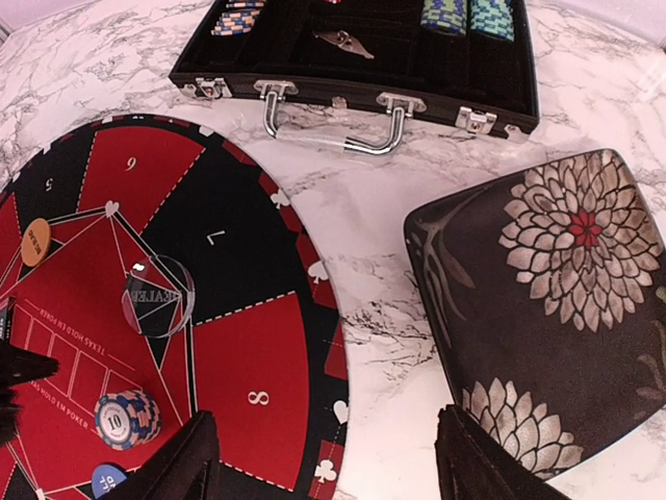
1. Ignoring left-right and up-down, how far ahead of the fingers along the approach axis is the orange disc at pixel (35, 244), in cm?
18.7 centimeters
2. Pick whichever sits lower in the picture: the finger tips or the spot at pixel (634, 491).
the spot at pixel (634, 491)
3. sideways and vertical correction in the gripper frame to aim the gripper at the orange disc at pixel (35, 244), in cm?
left: 28.3 centimeters and down: 2.9 centimeters
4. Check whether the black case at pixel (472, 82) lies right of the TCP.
yes
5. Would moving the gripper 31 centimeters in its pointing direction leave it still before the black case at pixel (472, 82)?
no
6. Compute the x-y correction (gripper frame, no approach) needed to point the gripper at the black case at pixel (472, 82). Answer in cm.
right: 11.2 centimeters and up: 9.6 centimeters
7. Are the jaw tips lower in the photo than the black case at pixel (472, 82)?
yes
